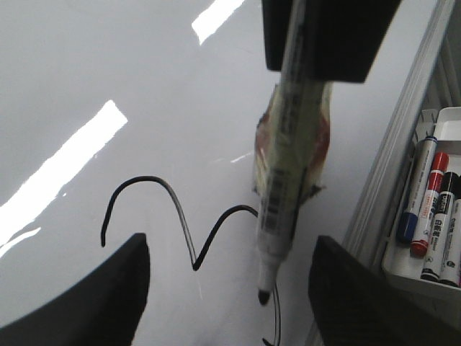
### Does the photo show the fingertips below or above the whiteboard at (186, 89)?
below

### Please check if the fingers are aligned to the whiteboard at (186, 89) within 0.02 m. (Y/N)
N

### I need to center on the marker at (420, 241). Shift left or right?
right

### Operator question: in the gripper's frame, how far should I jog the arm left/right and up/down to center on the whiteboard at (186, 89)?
3 cm left, 3 cm up

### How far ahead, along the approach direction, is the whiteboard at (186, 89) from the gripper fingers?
approx. 16 cm

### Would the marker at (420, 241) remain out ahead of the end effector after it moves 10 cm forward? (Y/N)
Y

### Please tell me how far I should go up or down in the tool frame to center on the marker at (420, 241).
14 cm down

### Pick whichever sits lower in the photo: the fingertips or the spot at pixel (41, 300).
the spot at pixel (41, 300)

